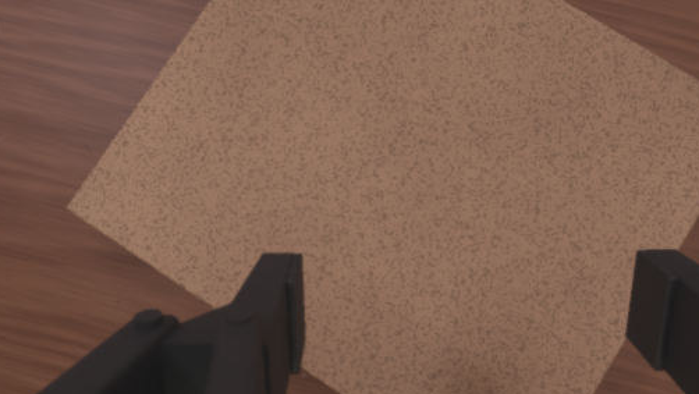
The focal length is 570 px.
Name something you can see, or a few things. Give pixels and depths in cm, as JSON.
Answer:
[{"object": "box", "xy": [418, 173], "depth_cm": 20.9}]

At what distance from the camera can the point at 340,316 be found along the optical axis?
206 mm

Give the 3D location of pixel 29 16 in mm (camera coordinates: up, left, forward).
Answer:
(84, 148, 265)

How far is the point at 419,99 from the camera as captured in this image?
21.1 centimetres

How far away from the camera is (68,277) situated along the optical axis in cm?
25.4

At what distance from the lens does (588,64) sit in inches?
8.23

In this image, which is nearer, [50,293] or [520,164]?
[520,164]

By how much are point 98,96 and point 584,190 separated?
0.693 feet

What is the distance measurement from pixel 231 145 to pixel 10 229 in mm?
120

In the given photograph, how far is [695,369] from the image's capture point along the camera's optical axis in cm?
10.7

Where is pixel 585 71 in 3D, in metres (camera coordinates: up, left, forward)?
(0.047, -0.088, 0.209)

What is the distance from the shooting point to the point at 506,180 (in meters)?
0.207

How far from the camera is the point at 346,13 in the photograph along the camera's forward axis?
0.705ft

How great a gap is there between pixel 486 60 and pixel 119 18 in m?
0.168

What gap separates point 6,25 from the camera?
0.265 m

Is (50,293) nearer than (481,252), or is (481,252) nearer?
(481,252)
